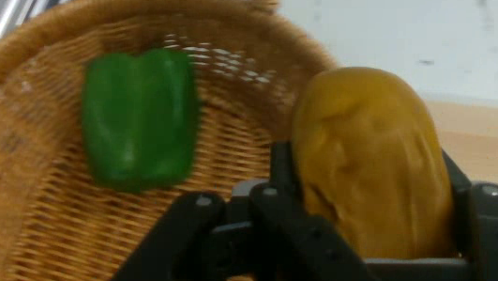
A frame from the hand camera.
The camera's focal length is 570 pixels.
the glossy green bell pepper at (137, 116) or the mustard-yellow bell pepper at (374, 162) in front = the mustard-yellow bell pepper
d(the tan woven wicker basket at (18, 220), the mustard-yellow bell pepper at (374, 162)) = 27.9 cm
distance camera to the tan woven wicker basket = 34.7 cm
